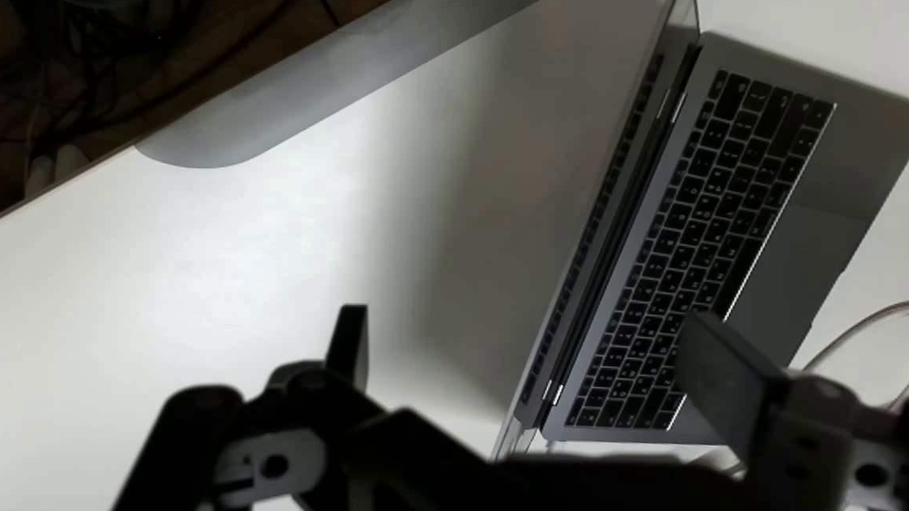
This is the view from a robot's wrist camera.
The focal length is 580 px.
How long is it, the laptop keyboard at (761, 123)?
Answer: 28 centimetres.
